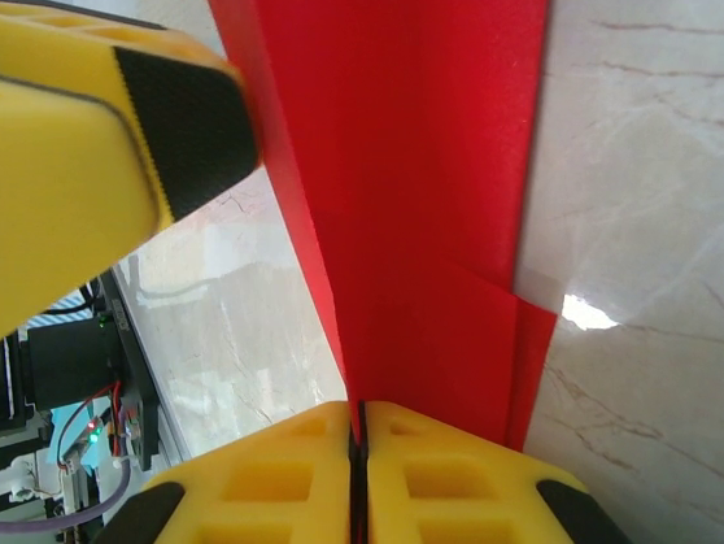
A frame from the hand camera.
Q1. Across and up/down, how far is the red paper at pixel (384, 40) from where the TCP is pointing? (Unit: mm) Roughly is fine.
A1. 3 mm right; 65 mm up

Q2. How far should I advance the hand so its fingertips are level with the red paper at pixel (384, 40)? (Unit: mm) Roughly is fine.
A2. 11 mm

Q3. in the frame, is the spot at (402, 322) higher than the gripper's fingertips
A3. yes

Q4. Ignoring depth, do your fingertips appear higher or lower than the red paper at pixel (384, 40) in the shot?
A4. lower

